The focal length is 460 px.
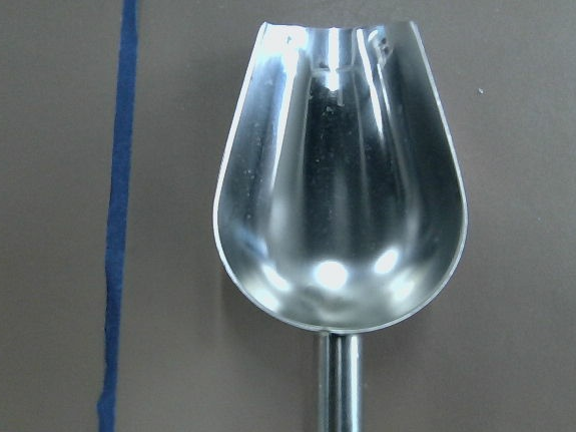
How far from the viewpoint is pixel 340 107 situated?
0.22 metres

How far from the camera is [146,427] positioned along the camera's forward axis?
219 mm

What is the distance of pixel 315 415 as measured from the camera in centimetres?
21.3

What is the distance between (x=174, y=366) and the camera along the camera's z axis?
0.725 feet

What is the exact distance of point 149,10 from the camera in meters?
0.24

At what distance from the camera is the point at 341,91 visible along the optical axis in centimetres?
22.4

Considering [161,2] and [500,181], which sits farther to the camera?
[161,2]

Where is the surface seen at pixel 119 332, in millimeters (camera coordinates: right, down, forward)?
(-81, 56, 225)

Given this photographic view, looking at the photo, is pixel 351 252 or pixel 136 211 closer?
pixel 351 252

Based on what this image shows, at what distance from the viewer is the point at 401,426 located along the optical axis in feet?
0.69

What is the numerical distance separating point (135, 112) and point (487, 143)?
17.5cm

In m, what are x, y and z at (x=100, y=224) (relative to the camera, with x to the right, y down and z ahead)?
(-0.093, 0.004, 0.232)

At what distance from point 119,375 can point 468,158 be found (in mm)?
197

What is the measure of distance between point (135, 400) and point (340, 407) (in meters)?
0.10

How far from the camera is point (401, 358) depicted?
0.21m

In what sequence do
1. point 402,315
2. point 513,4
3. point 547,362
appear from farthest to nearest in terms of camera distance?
point 513,4, point 547,362, point 402,315

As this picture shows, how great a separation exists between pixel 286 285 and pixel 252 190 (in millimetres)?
45

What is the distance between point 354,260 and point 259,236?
0.04m

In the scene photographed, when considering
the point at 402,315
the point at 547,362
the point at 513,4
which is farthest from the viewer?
the point at 513,4

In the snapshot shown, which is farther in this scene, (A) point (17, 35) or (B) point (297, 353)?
(A) point (17, 35)

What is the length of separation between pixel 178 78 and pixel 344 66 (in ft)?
0.27

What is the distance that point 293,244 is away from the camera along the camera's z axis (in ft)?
0.68

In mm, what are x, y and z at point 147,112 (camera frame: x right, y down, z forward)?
(-71, -52, 237)
